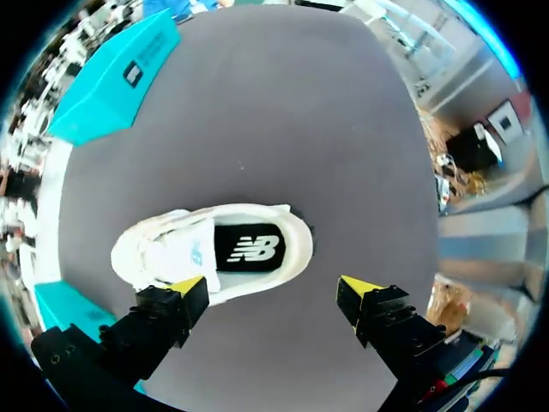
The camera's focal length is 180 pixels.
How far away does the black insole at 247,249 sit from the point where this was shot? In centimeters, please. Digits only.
20.3
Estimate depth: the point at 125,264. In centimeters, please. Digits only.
17.1
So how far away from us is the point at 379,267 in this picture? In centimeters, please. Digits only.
24.3
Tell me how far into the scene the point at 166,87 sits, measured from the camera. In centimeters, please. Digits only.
28.1
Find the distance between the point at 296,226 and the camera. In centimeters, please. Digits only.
14.6
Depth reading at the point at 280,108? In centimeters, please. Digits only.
27.4
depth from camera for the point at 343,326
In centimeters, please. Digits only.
23.1
